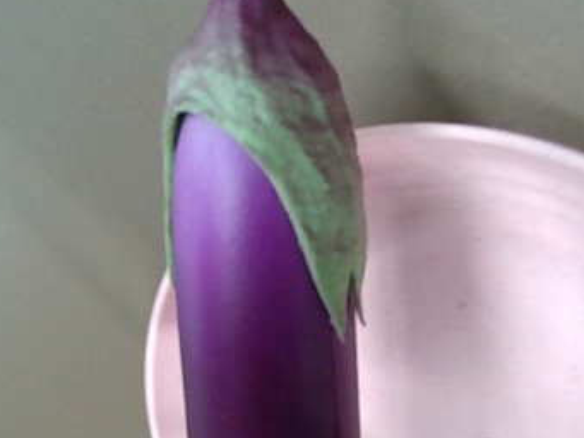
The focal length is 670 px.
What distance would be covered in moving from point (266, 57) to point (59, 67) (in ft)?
0.535

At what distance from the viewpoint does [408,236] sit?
0.179 m

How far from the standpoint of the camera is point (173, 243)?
0.114 m

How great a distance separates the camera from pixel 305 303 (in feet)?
0.354

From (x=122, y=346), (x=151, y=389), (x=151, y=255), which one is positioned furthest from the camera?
(x=122, y=346)

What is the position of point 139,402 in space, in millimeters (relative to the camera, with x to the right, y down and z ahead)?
(-62, 75, 265)

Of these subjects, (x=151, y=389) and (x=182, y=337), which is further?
(x=151, y=389)

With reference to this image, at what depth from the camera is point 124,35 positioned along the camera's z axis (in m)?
0.225

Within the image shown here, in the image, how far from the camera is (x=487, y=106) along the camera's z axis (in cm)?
16.7

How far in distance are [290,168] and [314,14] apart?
0.098 metres

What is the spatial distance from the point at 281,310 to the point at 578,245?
8.3cm

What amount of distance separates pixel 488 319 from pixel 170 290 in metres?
0.094

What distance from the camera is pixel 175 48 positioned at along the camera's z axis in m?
0.215

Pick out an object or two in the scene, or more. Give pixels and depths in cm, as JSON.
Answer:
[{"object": "purple eggplant", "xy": [266, 331], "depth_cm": 10.7}]

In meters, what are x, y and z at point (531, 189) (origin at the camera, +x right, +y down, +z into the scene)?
(0.055, -0.007, 0.152)

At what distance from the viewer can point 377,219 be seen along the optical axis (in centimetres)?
18.1

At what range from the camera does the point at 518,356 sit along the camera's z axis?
0.169 meters

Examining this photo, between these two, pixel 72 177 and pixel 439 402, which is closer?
pixel 439 402
